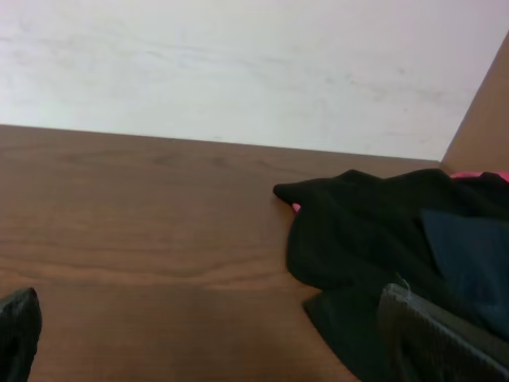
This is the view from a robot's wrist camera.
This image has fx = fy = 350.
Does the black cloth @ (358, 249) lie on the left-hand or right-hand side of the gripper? right
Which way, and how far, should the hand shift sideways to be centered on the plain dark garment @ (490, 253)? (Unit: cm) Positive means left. -27.7
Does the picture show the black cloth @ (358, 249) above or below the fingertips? above
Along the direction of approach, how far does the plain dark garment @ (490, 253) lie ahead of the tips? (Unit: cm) 20.8
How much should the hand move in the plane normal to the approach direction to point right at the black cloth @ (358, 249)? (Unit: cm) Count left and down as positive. [-16.2, 13.9]
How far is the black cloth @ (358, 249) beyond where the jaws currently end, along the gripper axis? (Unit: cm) 23.5
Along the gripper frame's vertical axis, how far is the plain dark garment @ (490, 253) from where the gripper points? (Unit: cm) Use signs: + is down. 12.4
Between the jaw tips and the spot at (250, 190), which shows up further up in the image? the spot at (250, 190)
